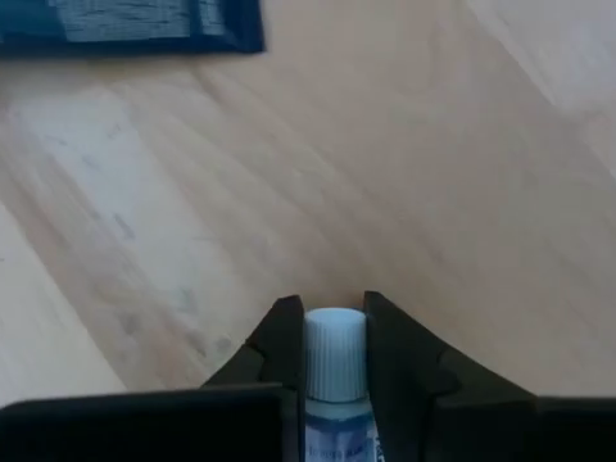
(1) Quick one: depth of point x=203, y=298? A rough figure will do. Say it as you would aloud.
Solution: eleven centimetres
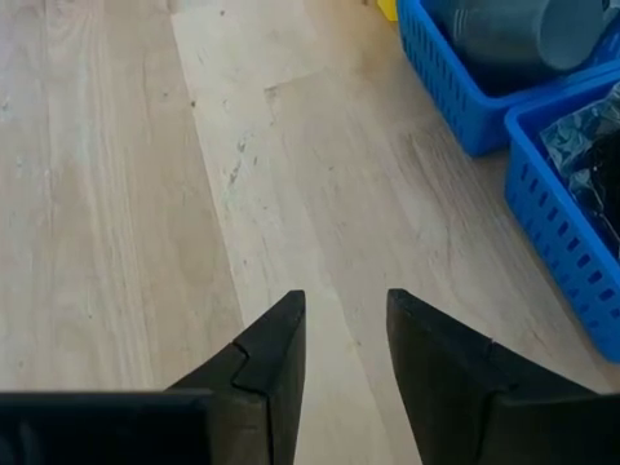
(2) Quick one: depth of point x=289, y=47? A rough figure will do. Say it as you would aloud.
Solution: twenty-eight centimetres
